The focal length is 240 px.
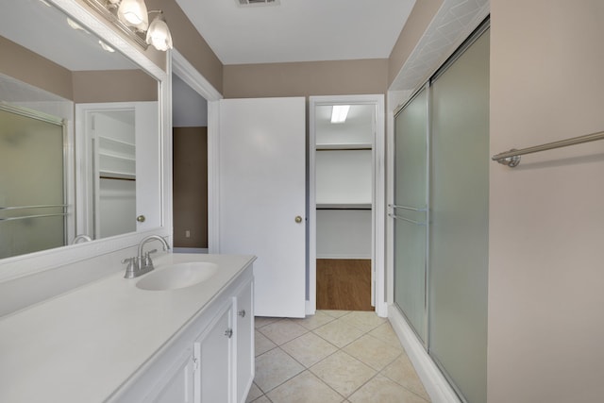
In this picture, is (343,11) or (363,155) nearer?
(343,11)

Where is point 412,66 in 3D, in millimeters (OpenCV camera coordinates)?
(829, -1009, 1815)

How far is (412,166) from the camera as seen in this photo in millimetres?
1808

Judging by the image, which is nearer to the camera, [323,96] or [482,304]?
[482,304]

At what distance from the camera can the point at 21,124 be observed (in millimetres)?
756

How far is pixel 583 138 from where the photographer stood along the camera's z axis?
0.51 metres

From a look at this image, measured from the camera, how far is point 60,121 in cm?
89

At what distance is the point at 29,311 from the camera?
0.72 m

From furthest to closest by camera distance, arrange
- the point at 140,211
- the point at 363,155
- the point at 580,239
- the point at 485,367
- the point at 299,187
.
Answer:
the point at 363,155 > the point at 299,187 > the point at 140,211 > the point at 485,367 > the point at 580,239

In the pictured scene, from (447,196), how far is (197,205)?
12.8 feet

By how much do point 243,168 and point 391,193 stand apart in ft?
4.56

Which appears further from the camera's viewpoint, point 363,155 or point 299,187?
point 363,155

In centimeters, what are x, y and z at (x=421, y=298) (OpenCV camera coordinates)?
(81, 66, 166)

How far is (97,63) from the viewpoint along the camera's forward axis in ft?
3.43

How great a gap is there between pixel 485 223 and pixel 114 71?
1783 mm

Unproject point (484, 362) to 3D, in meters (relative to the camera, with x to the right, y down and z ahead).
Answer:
(0.77, 0.68, 1.02)

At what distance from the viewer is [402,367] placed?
164cm

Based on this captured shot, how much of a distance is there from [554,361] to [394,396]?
1.06 m

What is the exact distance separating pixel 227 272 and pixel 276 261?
3.91 ft

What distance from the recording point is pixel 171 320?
2.22 feet

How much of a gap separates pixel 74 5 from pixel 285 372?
2118mm

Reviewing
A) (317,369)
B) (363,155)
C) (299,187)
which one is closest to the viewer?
(317,369)

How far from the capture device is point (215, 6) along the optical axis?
1.65 m
